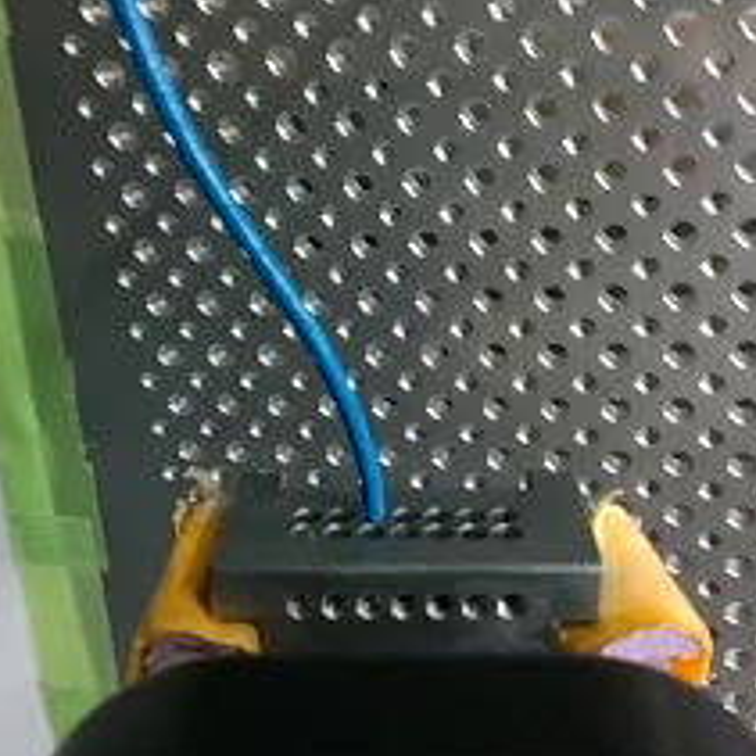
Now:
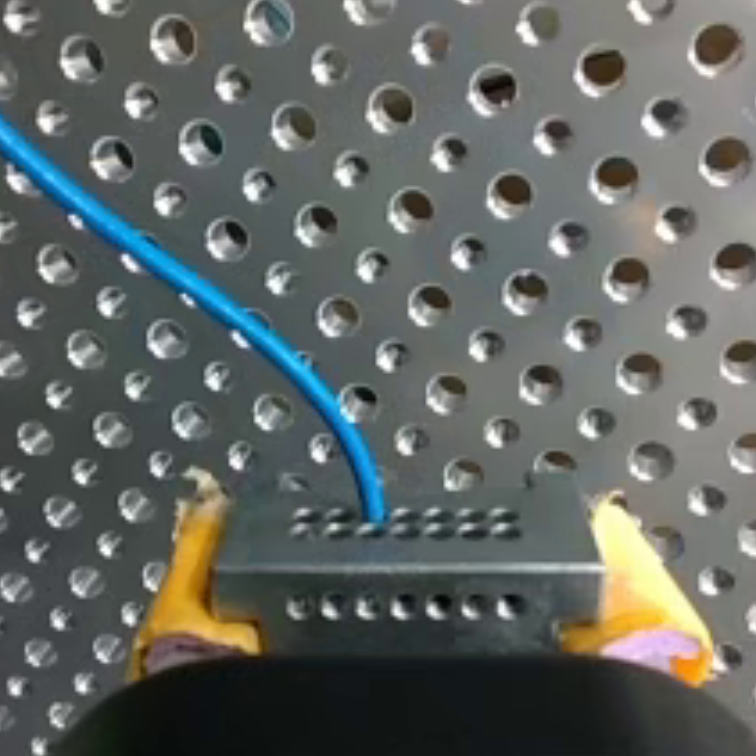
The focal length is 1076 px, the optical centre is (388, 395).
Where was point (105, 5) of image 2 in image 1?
[383, 216]
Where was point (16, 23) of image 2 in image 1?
[325, 217]
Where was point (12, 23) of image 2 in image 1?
[322, 217]
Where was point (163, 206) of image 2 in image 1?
[396, 329]
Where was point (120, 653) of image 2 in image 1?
hidden
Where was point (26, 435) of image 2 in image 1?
[282, 451]
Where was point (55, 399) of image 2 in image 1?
[305, 432]
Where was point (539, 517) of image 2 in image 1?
on the gripper
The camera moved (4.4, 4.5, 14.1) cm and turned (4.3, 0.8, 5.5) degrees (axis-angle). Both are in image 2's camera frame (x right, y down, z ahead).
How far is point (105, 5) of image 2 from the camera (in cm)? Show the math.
Same point in image 1: (383, 216)
Lens distortion: small
With the camera's turn undone = (383, 216) rotated by (-4.3, -0.8, -5.5) degrees = (355, 300)
Shift in y = 300 - 5 = 295 px
Pixels from centre = 300 - 395 = -95 px
Depth = (focal length * move down - pixels from centre * move ahead) / shift = (1076 * 4.5 - (-95) * 14.1) / 295 = (4842 - (-1339.5)) / 295 = 6181.5 / 295 = 21.0 cm
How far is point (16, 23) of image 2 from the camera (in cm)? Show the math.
Same point in image 1: (325, 217)
Lens distortion: small
With the camera's turn undone = (325, 217) rotated by (-4.3, -0.8, -5.5) degrees = (298, 306)
Shift in y = 306 - 23 = 283 px
Pixels from centre = 306 - 395 = -89 px
Depth = (focal length * move down - pixels from centre * move ahead) / shift = (1076 * 4.5 - (-89) * 14.1) / 283 = (4842 - (-1254.9)) / 283 = 6096.9 / 283 = 21.5 cm
